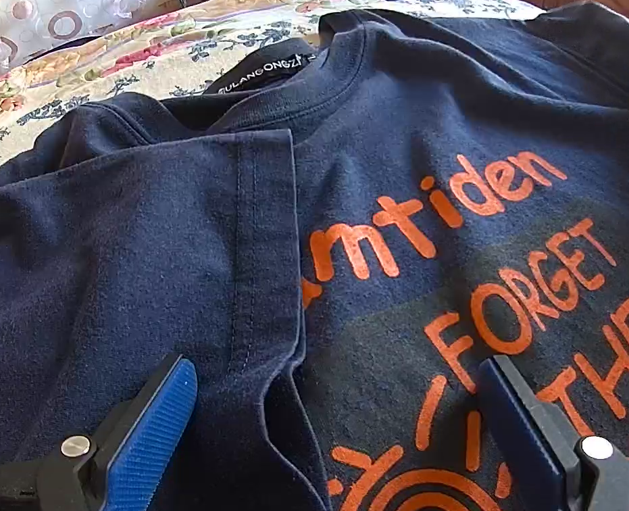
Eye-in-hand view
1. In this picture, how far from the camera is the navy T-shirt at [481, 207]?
Roughly 14.0cm from the viewpoint.
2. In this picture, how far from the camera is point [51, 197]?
Roughly 13.9cm from the viewpoint.
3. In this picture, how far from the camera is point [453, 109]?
Roughly 17.3cm from the viewpoint.
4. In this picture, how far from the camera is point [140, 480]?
Roughly 7.0cm from the viewpoint.
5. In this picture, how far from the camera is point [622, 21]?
Roughly 18.2cm from the viewpoint.
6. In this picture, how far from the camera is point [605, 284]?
Roughly 12.0cm from the viewpoint.
